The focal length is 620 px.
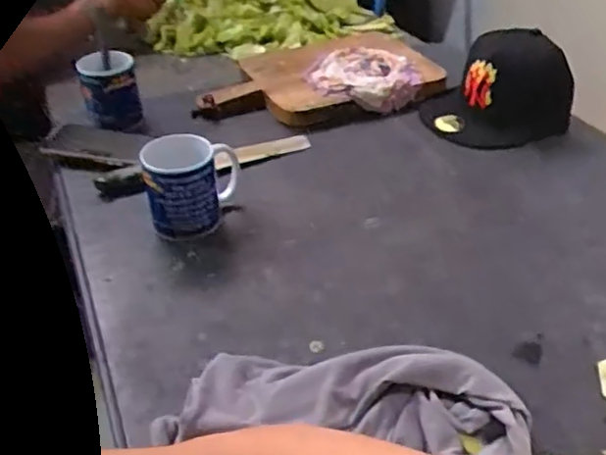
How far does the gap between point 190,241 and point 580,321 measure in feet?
1.375

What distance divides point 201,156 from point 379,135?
1.047 ft

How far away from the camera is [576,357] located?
56.3cm

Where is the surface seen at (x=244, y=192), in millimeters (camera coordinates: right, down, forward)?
(-74, -44, 781)

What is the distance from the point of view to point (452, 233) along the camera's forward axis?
74.0 cm

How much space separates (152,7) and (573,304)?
97.6cm

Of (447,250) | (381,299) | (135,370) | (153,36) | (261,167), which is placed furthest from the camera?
(153,36)

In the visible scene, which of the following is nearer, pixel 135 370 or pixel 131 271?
pixel 135 370

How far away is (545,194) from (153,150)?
48.9 centimetres

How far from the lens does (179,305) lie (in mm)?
622

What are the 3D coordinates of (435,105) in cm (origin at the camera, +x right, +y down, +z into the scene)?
(20.3, -18.6, 94.0)

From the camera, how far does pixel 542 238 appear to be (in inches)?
28.32

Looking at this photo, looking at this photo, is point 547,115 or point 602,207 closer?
point 602,207

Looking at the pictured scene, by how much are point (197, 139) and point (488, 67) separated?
0.426 meters

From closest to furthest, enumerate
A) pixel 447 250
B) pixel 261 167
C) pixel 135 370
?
pixel 135 370, pixel 447 250, pixel 261 167

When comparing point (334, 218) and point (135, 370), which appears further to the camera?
point (334, 218)

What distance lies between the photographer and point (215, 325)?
606mm

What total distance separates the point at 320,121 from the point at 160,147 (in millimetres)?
297

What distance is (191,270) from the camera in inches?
26.38

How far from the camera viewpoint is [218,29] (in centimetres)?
121.9

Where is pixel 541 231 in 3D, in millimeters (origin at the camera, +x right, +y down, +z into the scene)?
(282, 5, 730)

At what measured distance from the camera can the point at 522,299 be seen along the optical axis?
62.7 cm

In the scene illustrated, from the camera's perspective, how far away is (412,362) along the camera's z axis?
508 mm
